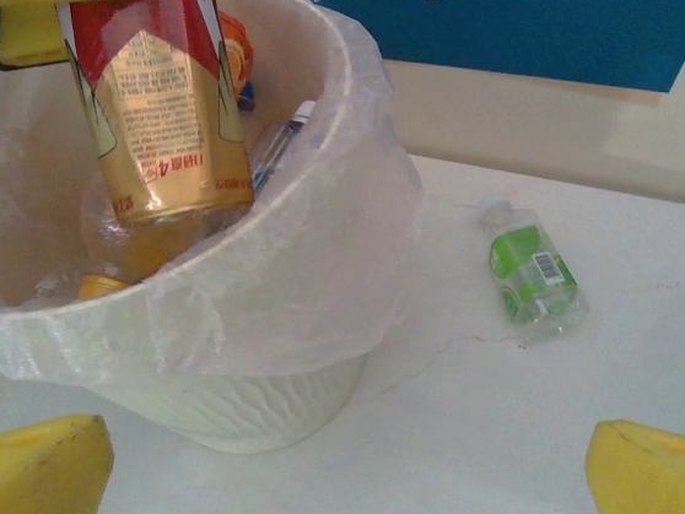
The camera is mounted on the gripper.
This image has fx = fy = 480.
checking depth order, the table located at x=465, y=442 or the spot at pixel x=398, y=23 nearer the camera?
the table located at x=465, y=442
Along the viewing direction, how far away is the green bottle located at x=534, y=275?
about 434 millimeters
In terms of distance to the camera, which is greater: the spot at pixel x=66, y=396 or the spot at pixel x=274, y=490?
the spot at pixel x=66, y=396
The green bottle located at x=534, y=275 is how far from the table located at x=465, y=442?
about 160 millimeters
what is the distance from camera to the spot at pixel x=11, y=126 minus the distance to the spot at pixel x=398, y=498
about -75 millimeters
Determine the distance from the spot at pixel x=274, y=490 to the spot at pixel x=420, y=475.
about 126 millimeters
